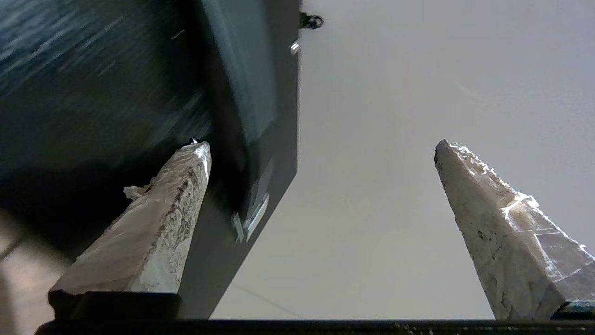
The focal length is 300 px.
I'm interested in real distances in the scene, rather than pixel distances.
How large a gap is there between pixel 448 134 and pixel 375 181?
0.105m

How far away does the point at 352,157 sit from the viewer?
395 mm

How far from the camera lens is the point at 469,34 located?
335mm

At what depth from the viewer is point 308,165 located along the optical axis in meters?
0.415

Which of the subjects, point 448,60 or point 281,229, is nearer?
point 448,60

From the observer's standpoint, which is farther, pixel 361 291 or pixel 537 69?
pixel 361 291

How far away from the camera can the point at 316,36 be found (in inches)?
15.66

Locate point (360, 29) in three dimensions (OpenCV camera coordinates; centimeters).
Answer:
(8.0, -18.0, 37.8)

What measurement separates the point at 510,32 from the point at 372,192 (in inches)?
9.23

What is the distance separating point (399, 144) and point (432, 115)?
0.051m

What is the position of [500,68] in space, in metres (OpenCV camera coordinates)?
(0.225, -0.114, 0.326)

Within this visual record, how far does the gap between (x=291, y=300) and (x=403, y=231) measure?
0.192 m

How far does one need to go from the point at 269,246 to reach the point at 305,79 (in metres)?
0.245

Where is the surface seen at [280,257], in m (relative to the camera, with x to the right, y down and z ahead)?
(-0.026, 0.129, 0.441)

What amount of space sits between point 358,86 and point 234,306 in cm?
38.1

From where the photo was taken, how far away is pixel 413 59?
1.178ft

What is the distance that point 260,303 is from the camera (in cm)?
45.8

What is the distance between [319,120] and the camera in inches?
15.93

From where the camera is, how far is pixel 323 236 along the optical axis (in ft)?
1.370

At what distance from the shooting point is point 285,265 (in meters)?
0.439
